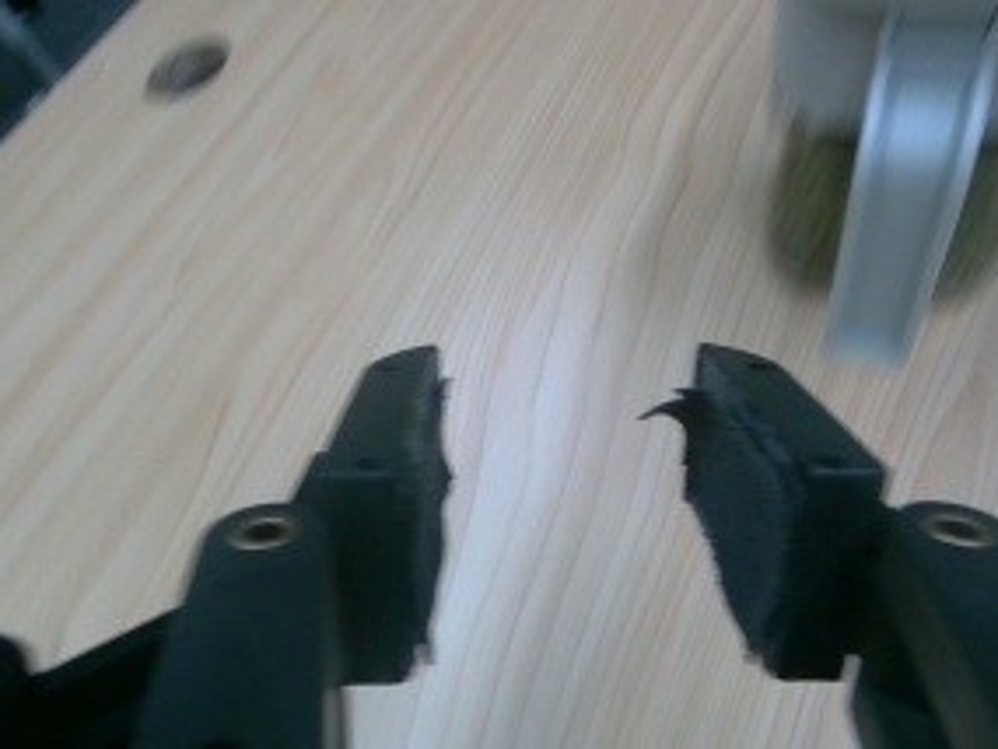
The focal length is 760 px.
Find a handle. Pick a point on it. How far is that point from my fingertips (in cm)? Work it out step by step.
Where the fingertips would meet: pixel (582, 433), depth ~ 11.2 cm
Handle: pixel (933, 57), depth ~ 14.8 cm
Forward = object depth - fingertip depth = 14.8 - 11.2 = 3.6 cm
Right of the fingertips ~ 7.2 cm
Down from the fingertips ~ -7.3 cm
Straight-line distance = sqrt(forward**2 + right**2 + down**2) = sqrt(3.6**2 + 7.2**2 + (-7.3)**2) = 10.9 cm
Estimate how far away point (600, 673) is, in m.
0.21
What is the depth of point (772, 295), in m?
0.25
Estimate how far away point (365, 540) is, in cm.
8.1
